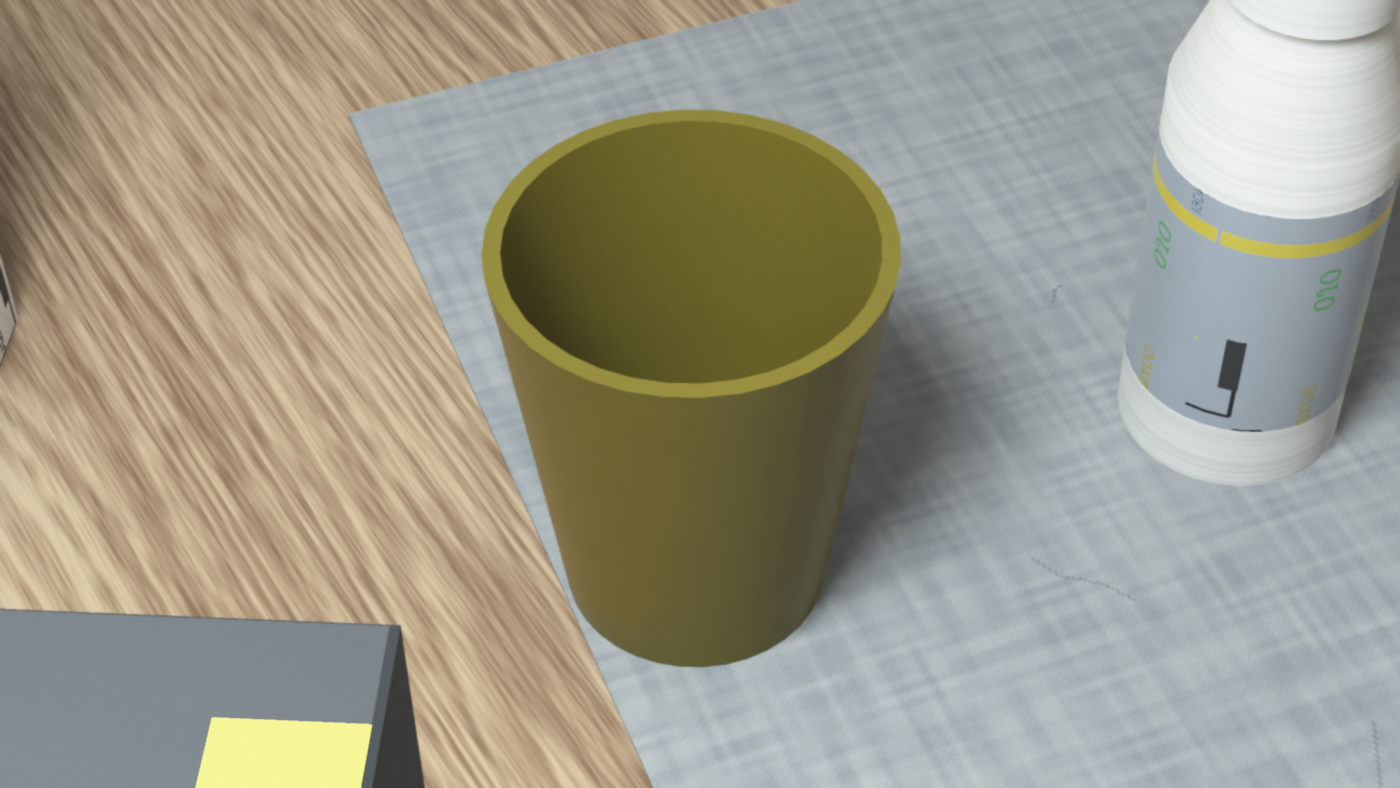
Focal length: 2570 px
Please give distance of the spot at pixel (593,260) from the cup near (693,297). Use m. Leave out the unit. 0.022
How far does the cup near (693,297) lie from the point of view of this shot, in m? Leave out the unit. 0.459
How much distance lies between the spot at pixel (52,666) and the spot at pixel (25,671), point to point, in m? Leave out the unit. 0.002
